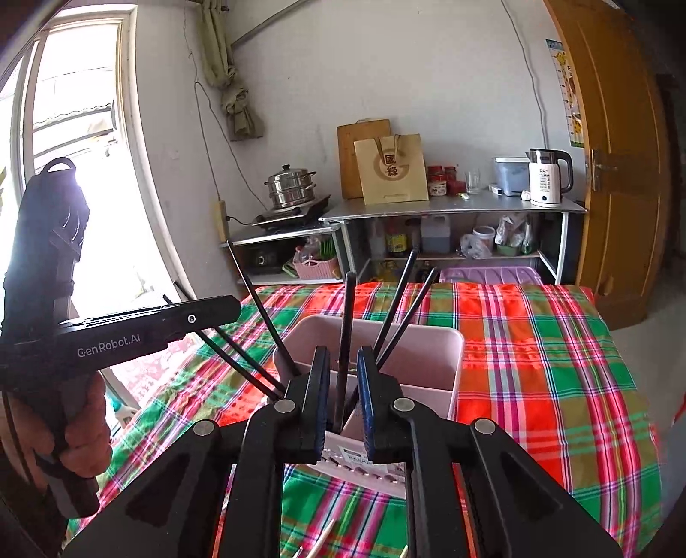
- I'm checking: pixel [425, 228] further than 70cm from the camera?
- yes
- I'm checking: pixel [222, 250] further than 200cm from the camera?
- no
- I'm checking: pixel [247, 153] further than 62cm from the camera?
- yes
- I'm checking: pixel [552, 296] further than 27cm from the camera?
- yes
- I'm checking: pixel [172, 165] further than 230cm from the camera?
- no
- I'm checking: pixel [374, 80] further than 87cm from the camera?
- yes
